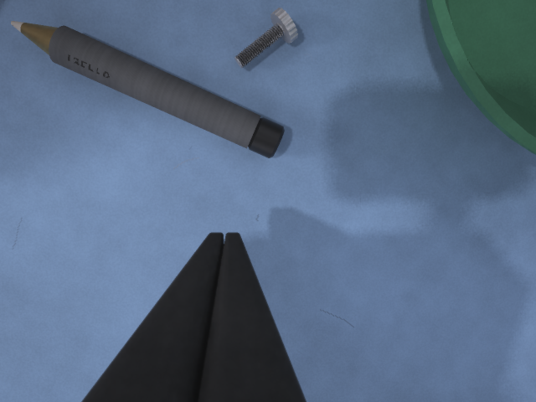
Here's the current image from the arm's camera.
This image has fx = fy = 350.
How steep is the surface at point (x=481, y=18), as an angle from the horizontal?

0 degrees.

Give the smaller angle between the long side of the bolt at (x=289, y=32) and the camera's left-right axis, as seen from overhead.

38 degrees.

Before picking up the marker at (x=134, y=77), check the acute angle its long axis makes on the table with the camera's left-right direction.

24 degrees.

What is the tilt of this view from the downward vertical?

8 degrees.

